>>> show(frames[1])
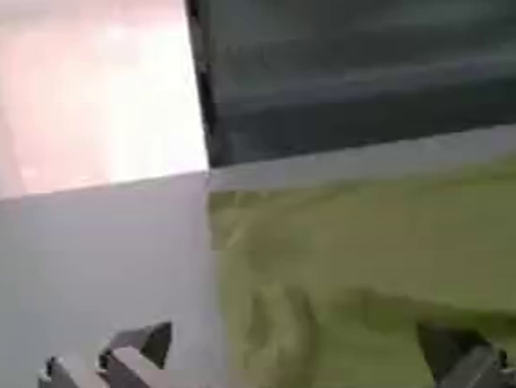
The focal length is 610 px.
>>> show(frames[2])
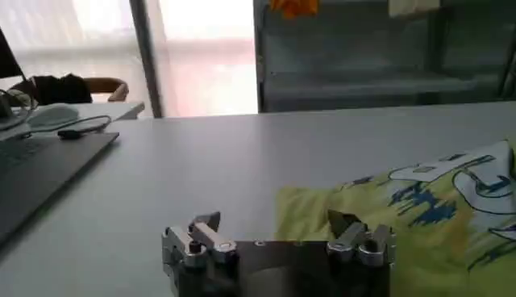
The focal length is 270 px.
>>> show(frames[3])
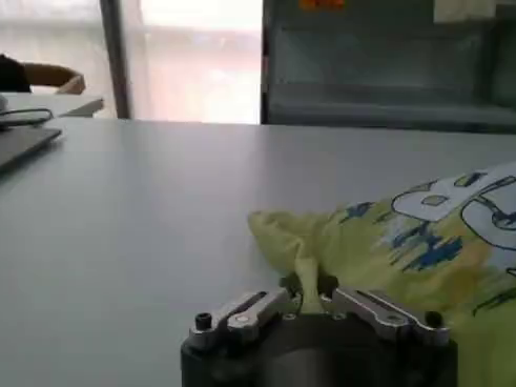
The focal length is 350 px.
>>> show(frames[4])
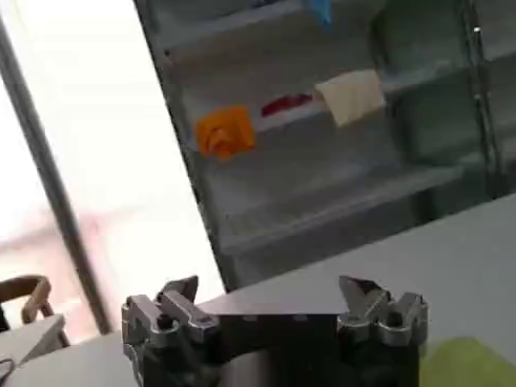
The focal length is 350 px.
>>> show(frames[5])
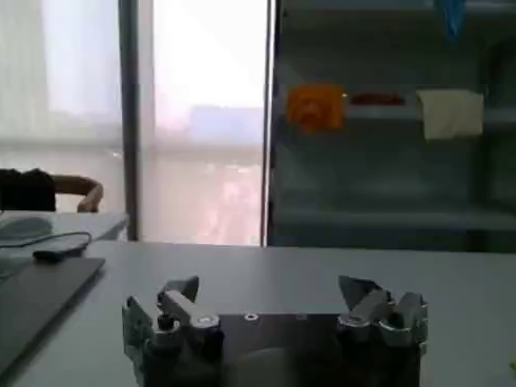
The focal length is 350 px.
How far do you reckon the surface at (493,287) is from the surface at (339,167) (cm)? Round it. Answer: 107
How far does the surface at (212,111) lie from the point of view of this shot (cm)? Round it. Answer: 172
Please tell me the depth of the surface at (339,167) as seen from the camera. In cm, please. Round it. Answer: 154
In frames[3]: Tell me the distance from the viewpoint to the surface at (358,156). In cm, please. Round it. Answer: 47
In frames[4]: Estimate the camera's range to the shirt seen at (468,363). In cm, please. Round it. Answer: 31
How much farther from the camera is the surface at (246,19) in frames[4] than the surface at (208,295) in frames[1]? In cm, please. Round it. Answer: 78
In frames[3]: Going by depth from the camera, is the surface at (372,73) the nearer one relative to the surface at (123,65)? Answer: Yes
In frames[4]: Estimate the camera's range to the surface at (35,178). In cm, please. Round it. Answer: 163
